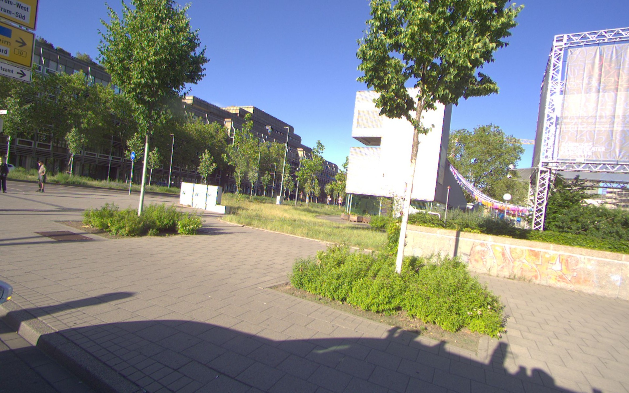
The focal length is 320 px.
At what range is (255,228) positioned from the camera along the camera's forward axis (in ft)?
38.3

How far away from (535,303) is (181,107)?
9.37 m

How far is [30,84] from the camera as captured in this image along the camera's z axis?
31.2ft

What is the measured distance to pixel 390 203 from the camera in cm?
2519

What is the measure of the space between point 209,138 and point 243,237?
232ft

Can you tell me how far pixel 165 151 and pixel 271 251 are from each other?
62685mm

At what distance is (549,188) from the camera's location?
14.8m

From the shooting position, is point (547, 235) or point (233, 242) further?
point (547, 235)

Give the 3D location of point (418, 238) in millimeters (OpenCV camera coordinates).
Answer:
(2781, 881, 8786)

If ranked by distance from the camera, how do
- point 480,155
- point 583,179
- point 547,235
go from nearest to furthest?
point 547,235
point 583,179
point 480,155

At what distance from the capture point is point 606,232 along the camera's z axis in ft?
39.4

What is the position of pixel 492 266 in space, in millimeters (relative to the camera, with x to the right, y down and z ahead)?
(4310, 1442, 7896)

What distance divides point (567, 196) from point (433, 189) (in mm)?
17421

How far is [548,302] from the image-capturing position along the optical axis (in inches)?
233

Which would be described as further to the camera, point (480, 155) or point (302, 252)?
point (480, 155)

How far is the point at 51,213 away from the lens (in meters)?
10.1

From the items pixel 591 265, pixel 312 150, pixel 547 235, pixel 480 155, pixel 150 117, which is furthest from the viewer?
pixel 480 155

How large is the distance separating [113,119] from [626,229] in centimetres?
6473

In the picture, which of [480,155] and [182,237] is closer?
[182,237]

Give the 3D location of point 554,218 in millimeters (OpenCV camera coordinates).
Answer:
(10171, 537, 13760)

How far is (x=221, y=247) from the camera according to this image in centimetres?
749

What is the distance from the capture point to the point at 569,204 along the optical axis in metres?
13.8

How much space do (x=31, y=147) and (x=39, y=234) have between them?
6316cm
